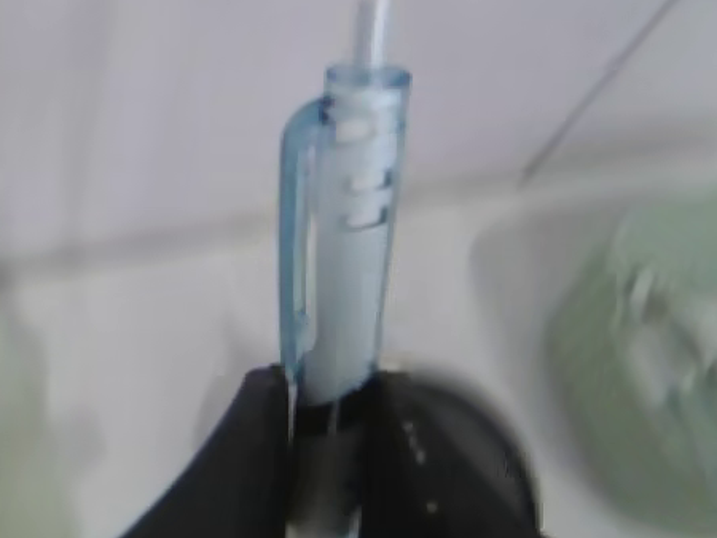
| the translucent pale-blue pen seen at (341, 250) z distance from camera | 9.5 centimeters. |
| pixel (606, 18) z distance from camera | 35.2 centimeters. |
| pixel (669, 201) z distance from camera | 38.1 centimeters. |
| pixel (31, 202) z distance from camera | 32.9 centimeters. |
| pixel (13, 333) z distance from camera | 35.1 centimeters. |
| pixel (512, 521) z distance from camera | 8.1 centimeters. |
